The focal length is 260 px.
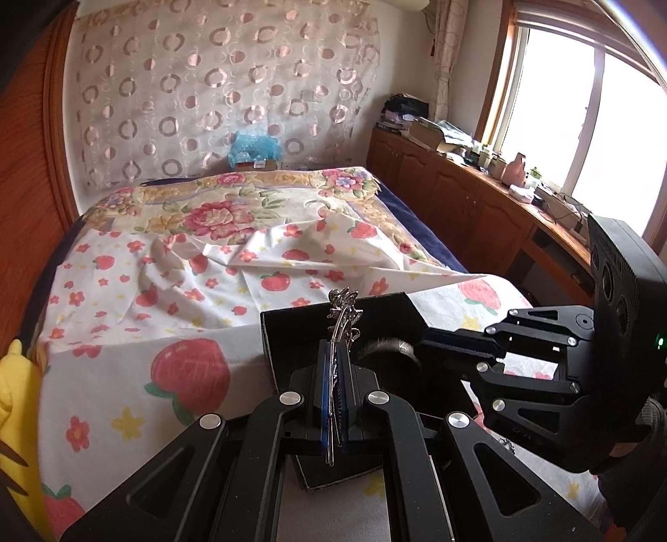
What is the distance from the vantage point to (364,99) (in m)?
1.641

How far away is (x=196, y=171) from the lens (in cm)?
156.4

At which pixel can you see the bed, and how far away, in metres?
[125,334], 0.370 metres

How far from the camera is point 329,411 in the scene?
7.9 centimetres

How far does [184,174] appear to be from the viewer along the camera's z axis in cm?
152.7

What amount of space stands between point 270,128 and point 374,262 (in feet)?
5.032

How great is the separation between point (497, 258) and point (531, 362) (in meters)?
1.135

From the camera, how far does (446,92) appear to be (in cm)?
143.4

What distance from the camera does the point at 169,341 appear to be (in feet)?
0.673

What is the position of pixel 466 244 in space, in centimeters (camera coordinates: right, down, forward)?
(78.0, -23.2, 135.1)

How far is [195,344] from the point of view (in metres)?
0.210

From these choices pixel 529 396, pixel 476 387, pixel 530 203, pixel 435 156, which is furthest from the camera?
pixel 435 156

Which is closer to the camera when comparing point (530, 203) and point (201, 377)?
point (201, 377)

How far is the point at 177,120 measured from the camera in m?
1.231

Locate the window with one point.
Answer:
(584, 125)

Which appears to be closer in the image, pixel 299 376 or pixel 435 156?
pixel 299 376

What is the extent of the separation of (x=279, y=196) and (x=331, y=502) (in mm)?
1061

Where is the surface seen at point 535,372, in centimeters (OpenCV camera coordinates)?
(26.3, 11.6, 24.1)

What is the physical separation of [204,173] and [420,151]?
1.556m

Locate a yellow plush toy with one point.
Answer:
[17, 417]

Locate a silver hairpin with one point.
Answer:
[344, 311]
